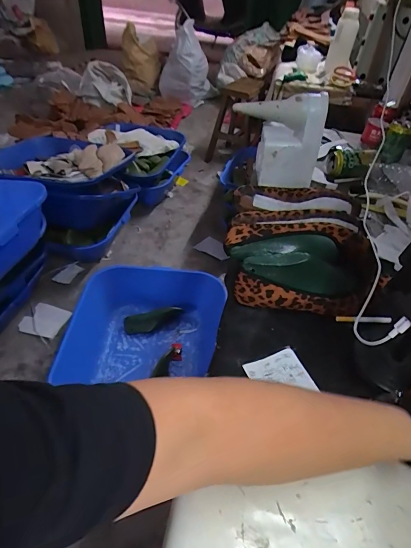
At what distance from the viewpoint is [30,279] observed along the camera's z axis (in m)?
1.20

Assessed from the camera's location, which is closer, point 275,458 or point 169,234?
point 275,458

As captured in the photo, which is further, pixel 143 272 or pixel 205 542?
pixel 143 272

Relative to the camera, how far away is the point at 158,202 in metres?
1.98

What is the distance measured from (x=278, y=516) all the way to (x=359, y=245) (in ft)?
1.32

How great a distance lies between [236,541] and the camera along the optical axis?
0.32 metres

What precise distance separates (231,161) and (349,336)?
1504mm

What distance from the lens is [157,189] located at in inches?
73.73

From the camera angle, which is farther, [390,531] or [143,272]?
[143,272]

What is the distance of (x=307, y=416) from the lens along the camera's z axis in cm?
28.6

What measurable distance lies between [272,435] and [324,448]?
0.05 meters

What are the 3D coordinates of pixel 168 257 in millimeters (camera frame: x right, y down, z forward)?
(-180, -82, 1679)

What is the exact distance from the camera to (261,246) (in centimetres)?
54.3

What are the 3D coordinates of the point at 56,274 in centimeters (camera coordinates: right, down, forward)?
(-64.8, 0.4, 148.9)

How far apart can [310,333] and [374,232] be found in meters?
0.33

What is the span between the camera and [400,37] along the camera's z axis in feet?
4.23

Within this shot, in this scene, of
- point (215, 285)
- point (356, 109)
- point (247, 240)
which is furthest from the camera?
point (356, 109)

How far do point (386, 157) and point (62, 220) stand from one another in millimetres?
1151

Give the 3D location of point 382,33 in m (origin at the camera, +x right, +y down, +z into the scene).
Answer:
(0.700, -0.956, 1.360)

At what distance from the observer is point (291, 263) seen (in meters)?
0.49

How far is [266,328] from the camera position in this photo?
501 mm

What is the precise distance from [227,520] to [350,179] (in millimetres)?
767

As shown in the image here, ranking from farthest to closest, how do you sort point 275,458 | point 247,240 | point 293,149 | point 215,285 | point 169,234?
point 169,234
point 215,285
point 293,149
point 247,240
point 275,458
